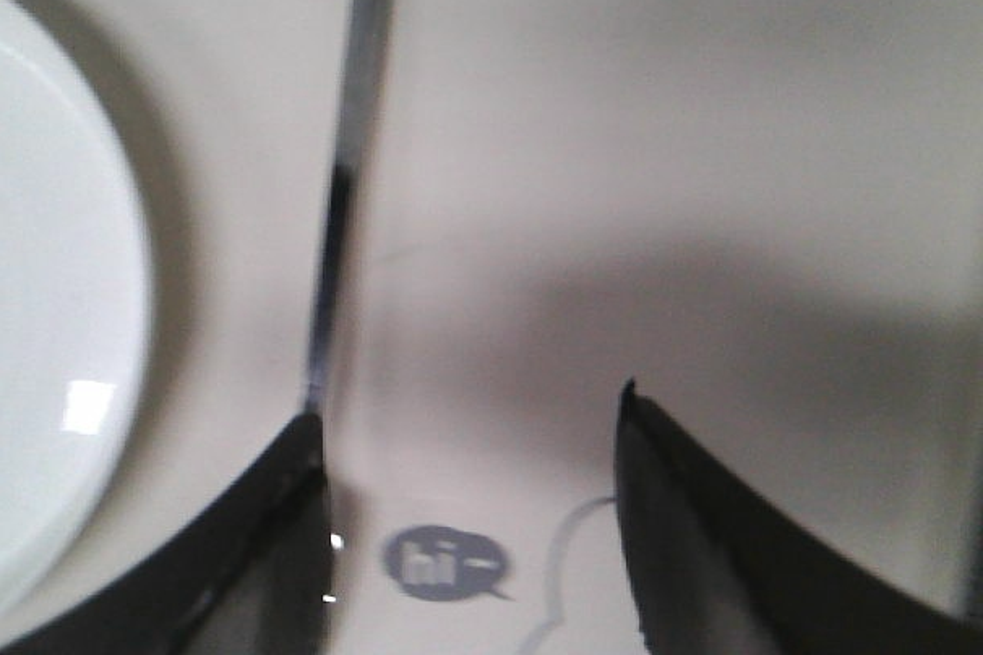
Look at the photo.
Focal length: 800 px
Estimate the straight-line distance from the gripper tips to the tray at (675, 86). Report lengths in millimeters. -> 110 millimeters.
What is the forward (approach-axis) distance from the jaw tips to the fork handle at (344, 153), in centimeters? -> 9.1 centimeters.
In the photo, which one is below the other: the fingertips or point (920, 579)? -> Point (920, 579).
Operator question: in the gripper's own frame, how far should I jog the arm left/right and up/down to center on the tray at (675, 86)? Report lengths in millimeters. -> Right by 47 millimeters, up by 40 millimeters.
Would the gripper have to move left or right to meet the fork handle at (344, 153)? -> Left.
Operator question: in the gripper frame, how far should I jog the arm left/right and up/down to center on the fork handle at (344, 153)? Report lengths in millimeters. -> Left by 31 millimeters, up by 24 millimeters.
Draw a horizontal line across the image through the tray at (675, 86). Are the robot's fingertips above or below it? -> Below.
